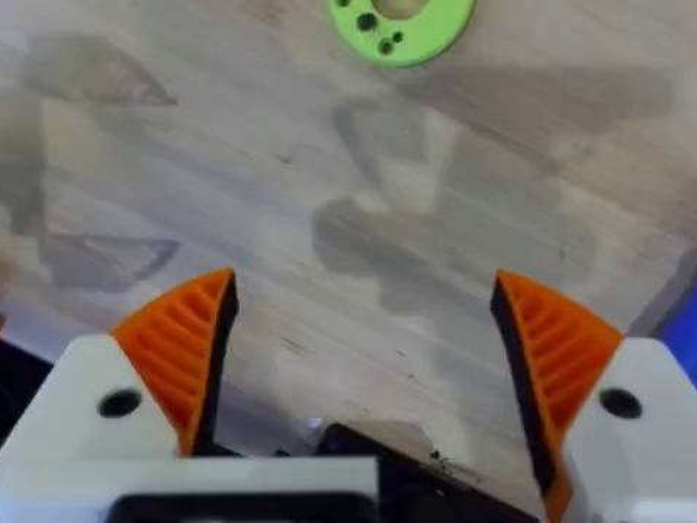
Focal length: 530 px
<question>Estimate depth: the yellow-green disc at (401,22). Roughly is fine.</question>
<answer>Estimated at 32 centimeters.</answer>
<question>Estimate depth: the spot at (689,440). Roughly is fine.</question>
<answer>Estimated at 10 centimeters.</answer>
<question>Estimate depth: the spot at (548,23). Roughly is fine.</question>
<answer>Estimated at 32 centimeters.</answer>
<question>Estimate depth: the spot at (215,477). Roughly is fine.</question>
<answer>Estimated at 10 centimeters.</answer>
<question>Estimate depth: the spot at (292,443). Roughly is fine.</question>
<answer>Estimated at 44 centimeters.</answer>
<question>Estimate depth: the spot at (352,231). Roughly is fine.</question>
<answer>Estimated at 38 centimeters.</answer>
